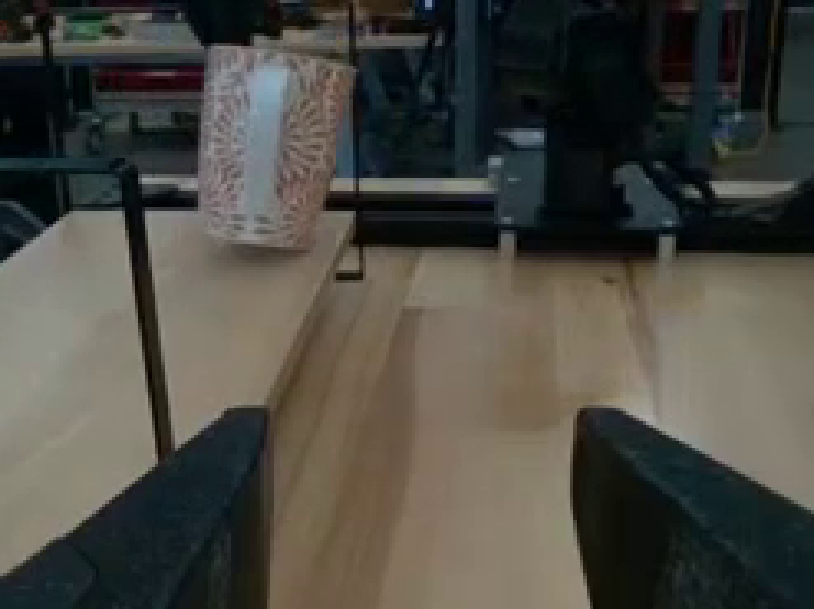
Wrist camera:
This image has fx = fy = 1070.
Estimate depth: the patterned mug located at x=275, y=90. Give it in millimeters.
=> Maybe 579 millimeters.
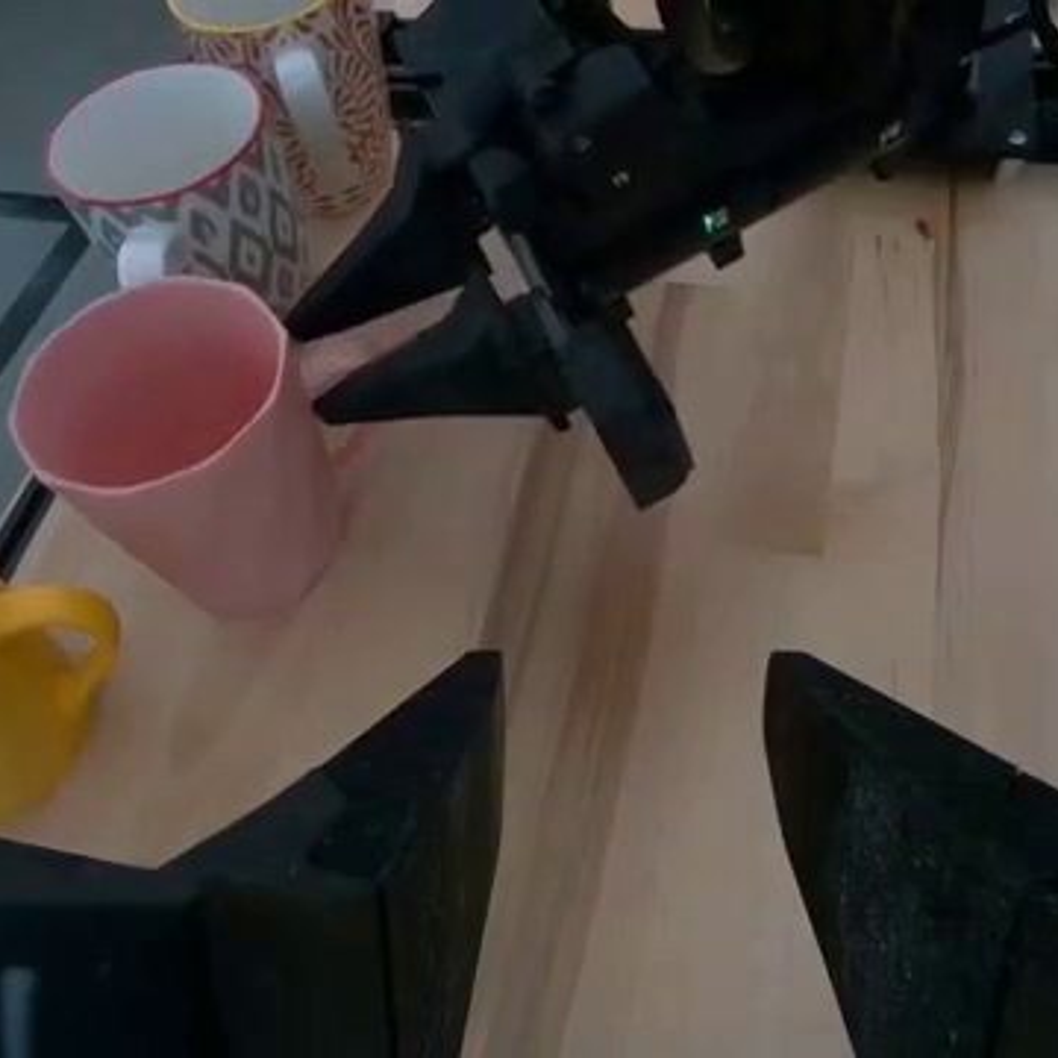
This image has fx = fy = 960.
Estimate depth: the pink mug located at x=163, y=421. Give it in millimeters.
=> Maybe 343 millimeters.
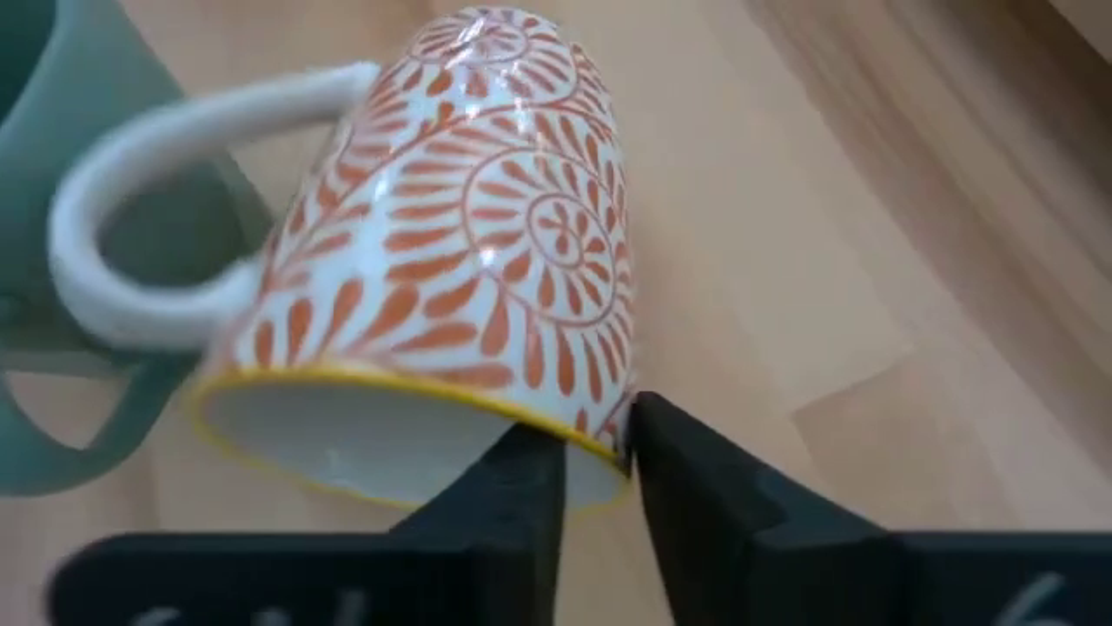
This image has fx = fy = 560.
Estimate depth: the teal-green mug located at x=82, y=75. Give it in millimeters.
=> Maybe 92 millimeters.
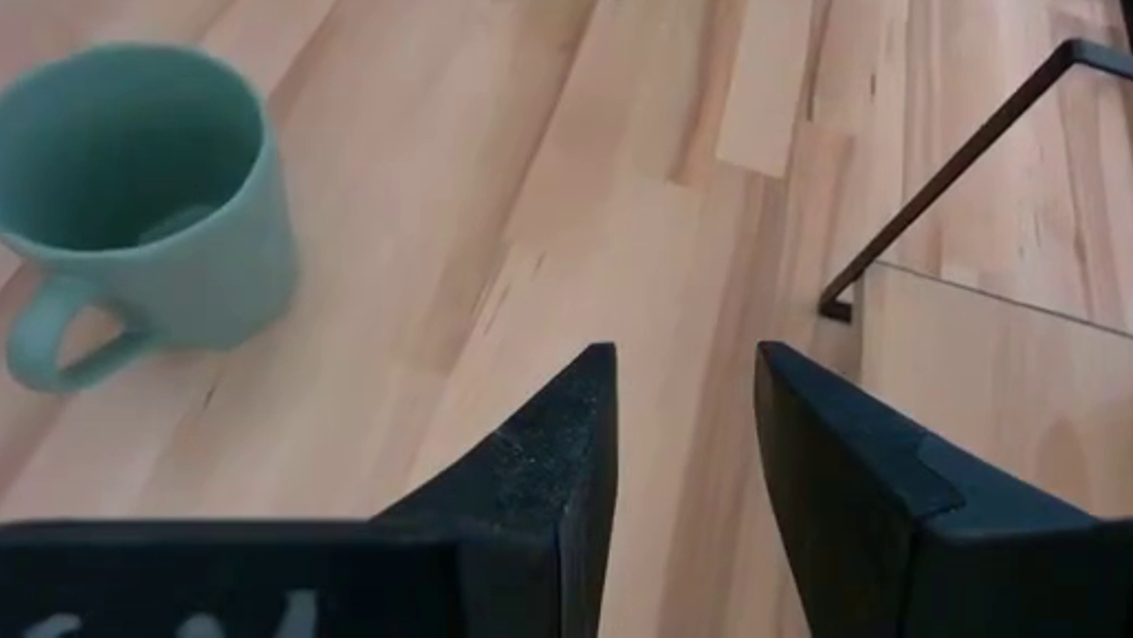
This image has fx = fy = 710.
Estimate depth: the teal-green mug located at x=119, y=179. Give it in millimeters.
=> Maybe 280 millimeters.
